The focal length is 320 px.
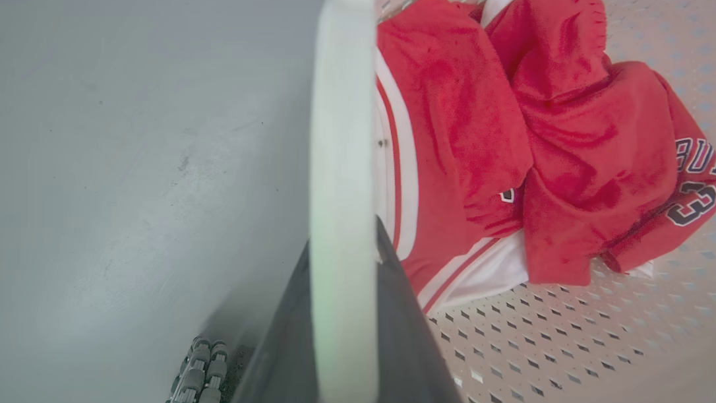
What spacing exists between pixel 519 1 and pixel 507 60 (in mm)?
32

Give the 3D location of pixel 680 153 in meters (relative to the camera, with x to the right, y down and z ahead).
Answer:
(0.208, -0.031, 0.200)

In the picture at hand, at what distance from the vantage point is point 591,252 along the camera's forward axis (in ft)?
0.756

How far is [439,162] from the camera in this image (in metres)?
0.209

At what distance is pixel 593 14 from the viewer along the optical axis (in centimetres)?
17.2

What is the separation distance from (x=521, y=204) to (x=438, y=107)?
9.6 centimetres

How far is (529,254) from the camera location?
0.236m

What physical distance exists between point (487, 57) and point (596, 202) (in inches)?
4.47

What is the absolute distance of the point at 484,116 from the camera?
0.643ft

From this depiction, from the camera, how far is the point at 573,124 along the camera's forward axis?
0.618 ft

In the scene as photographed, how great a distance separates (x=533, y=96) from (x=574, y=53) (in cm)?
2.9

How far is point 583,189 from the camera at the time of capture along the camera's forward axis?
0.200m

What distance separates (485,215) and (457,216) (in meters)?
0.033

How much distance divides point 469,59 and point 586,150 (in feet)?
0.292

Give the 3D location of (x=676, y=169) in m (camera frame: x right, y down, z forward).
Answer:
(0.200, -0.020, 0.195)

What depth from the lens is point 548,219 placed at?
0.212 m

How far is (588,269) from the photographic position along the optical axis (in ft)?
0.801

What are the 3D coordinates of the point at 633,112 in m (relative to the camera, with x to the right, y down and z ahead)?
(0.163, -0.053, 0.185)
